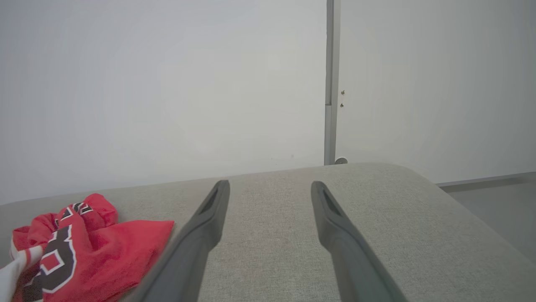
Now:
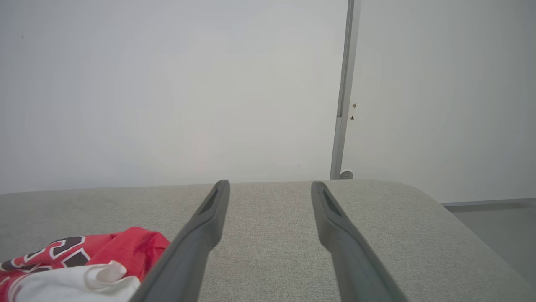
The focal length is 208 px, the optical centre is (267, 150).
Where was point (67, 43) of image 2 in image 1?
[58, 52]
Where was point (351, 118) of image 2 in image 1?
[341, 105]
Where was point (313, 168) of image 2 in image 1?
[307, 156]
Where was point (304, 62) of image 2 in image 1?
[289, 53]
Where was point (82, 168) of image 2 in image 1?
[82, 173]
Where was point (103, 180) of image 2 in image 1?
[104, 183]
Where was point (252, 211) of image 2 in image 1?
[245, 198]
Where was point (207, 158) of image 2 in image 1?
[203, 154]
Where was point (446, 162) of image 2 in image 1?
[438, 142]
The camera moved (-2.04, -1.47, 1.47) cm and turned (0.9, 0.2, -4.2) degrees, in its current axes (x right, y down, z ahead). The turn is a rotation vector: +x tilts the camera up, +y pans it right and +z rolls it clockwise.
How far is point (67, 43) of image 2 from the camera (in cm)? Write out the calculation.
Match in image 1: (58, 52)
Lens distortion: too large to triangulate
Depth by eye ≈ 46.5 cm
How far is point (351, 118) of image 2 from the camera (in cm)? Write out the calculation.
Match in image 1: (341, 105)
Lens distortion: small
With the camera's turn undone = (341, 105) rotated by (-0.9, -0.2, 4.2) degrees = (343, 114)
Shift in x = 343 − 351 = -8 px, too small to triangulate
Depth by eye ≈ 63.0 cm
